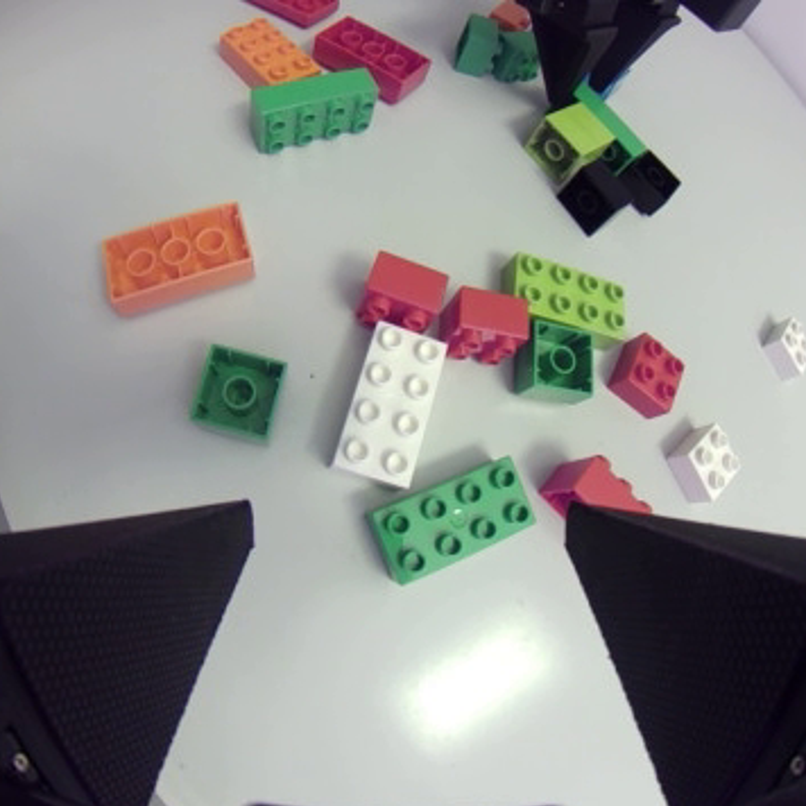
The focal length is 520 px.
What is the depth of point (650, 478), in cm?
24.9
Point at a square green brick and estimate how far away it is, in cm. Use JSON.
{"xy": [250, 390], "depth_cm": 19.7}
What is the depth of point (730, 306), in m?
0.30
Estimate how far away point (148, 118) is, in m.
0.23
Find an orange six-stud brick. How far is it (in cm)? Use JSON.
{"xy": [177, 256], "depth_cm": 20.3}
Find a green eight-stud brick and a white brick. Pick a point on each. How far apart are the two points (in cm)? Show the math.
Green eight-stud brick: pixel (449, 521), depth ≈ 19.9 cm
White brick: pixel (390, 406), depth ≈ 20.4 cm
Offset across the image ≈ 5.1 cm
Depth offset = 20.4 - 19.9 = 0.5 cm
Distance = sqrt(offset across the image^2 + depth offset^2) = sqrt(5.1^2 + 0.5^2) = 5.1 cm
